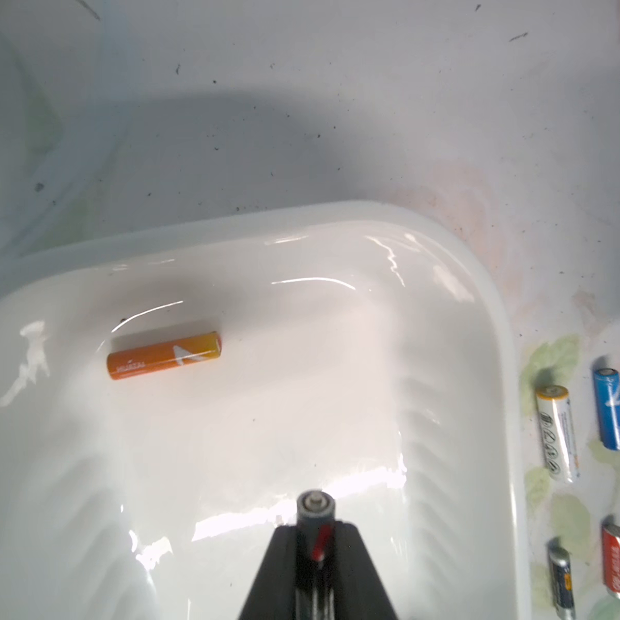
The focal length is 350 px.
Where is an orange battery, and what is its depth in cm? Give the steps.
Position in the image: (192, 350)
Edge pixels: (108, 367), (220, 343)
Size in the image = sqrt((220 - 108)^2 + (367 - 343)^2) = 115 px
Actual size ≈ 4.4 cm
Depth = focal length * actual size / size in the image = 350 * 4.4 / 115 = 13.4 cm
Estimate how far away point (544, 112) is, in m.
0.16
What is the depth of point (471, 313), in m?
0.10
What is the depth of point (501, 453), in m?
0.11
